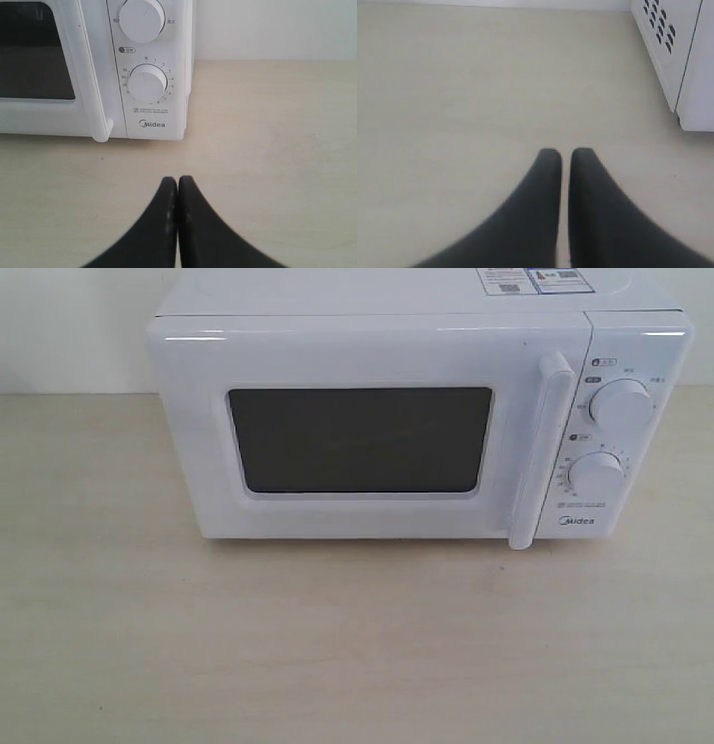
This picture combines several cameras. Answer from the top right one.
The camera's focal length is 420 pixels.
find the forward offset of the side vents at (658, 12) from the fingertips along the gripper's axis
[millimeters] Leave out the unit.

389

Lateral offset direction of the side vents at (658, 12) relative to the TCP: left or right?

right

